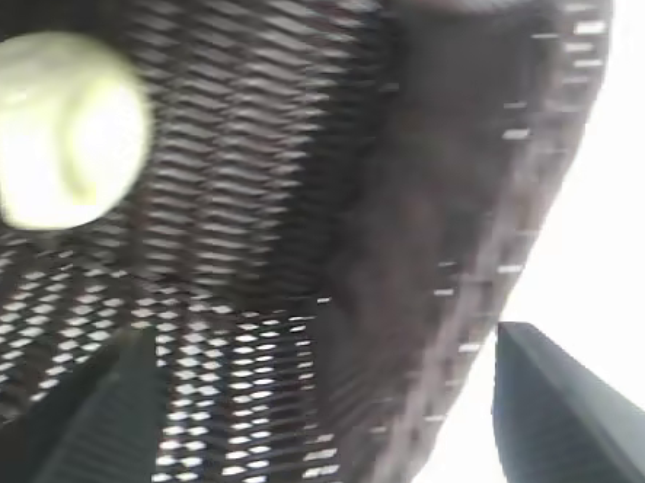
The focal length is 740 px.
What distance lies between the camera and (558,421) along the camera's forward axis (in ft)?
0.314

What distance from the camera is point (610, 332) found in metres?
0.324

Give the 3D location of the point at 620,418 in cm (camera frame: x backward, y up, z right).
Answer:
(-8.9, -2.0, 3.5)

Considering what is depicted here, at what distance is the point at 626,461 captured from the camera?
8.0 centimetres

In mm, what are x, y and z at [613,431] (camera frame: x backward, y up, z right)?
(-87, -21, 33)

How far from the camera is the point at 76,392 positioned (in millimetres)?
97

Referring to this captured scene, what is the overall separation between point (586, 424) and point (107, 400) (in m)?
0.058

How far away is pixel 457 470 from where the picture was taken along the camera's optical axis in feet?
1.088

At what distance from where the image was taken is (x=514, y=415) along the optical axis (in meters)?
0.112

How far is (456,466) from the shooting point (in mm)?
331

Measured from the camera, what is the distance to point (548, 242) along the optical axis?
1.026 ft

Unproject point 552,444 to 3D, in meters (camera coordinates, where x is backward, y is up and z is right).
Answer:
(-0.098, -0.026, 0.029)

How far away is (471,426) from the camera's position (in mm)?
328
